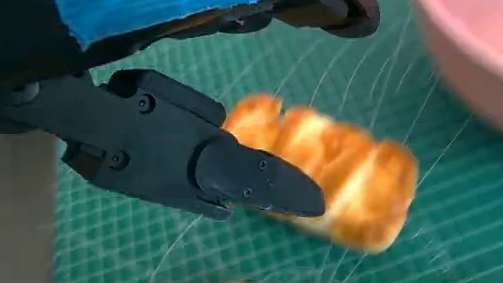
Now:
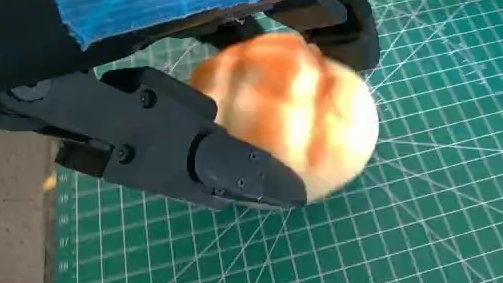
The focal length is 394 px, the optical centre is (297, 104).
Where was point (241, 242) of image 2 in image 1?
out of view
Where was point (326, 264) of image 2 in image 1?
out of view
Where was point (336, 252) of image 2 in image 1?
out of view
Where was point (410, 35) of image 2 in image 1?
hidden
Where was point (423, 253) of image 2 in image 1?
out of view
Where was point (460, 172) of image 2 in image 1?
out of view
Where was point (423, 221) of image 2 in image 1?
out of view
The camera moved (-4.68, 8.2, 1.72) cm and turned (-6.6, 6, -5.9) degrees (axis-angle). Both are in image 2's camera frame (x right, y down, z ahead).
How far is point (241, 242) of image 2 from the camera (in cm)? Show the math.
Same point in image 1: out of view, so can't triangulate
Estimated depth: about 16.7 cm
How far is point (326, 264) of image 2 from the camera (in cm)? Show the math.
Same point in image 1: out of view, so can't triangulate
Estimated depth: about 16.2 cm
